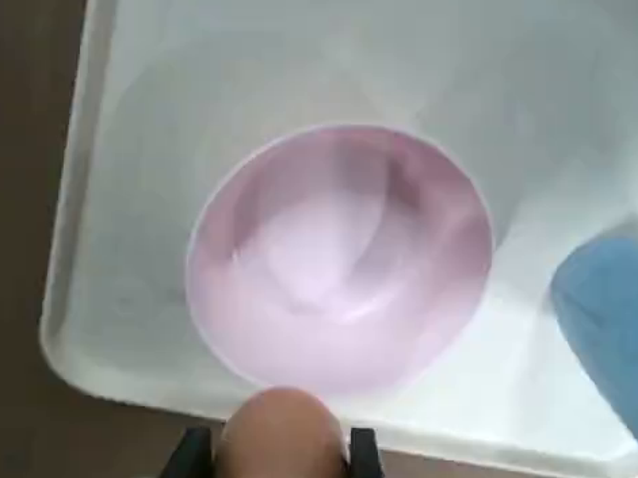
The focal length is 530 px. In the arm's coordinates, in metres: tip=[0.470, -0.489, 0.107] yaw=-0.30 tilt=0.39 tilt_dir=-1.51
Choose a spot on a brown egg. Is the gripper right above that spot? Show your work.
Brown egg: pixel (277, 475)
Spot straight below the gripper: (282, 454)
Offset right in the picture: about -0.003 m
Offset up in the picture: about 0.010 m, after correcting for the viewing angle (in raw pixels, the point is below the landing spot)
Picture right, in the arm's axes = (cos(yaw), sin(yaw)) = (cos(-0.30), sin(-0.30)) = (0.955, -0.296)
Picture up, in the arm's axes = (-sin(yaw), cos(yaw)) = (0.296, 0.955)
Move = offset right * picture right + offset up * picture up = -0.003 * (0.955, -0.296) + 0.010 * (0.296, 0.955) = (0.000, 0.010) m
Target = tip + move = (0.470, -0.489) + (0.000, 0.010) = (0.470, -0.479) m
Distance to move = sqrt(0.000^2 + 0.010^2) = 0.010 m
Lined up (within 0.02 m)? 0.010 < 0.02, so yes
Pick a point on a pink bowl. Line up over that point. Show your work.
Pink bowl: pixel (340, 256)
Spot straight below the gripper: (282, 454)
Offset right in the picture: about 0.036 m
Offset up in the picture: about 0.014 m
Picture right, in the arm's axes = (cos(yaw), sin(yaw)) = (cos(-0.30), sin(-0.30)) = (0.955, -0.296)
Picture up, in the arm's axes = (-sin(yaw), cos(yaw)) = (0.296, 0.955)
Move = offset right * picture right + offset up * picture up = 0.036 * (0.955, -0.296) + 0.014 * (0.296, 0.955) = (0.039, 0.003) m
Target = tip + move = (0.470, -0.489) + (0.039, 0.003) = (0.509, -0.486) m
Distance to move = sqrt(0.039^2 + 0.003^2) = 0.039 m
Lined up to begin with (within 0.02 m)? 0.039 >= 0.02, so no
